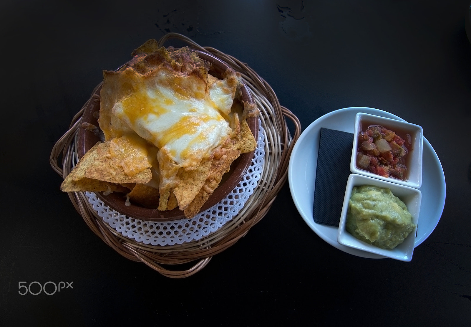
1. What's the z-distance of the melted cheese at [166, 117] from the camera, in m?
0.293 m
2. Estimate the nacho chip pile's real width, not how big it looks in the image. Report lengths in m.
0.192 m
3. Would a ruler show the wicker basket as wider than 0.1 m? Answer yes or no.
Yes
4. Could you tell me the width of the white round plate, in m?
0.175 m
